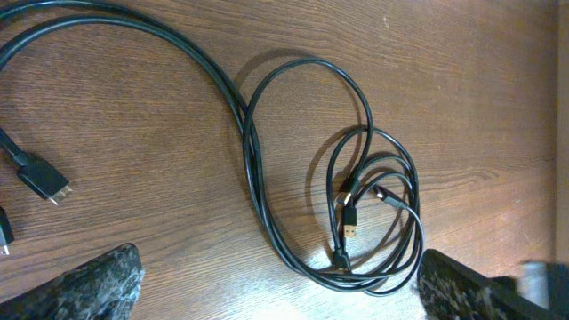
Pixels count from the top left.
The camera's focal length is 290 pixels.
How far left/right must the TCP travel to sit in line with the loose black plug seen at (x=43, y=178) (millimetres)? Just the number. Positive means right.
-144
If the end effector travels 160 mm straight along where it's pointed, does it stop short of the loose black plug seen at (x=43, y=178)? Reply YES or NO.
NO
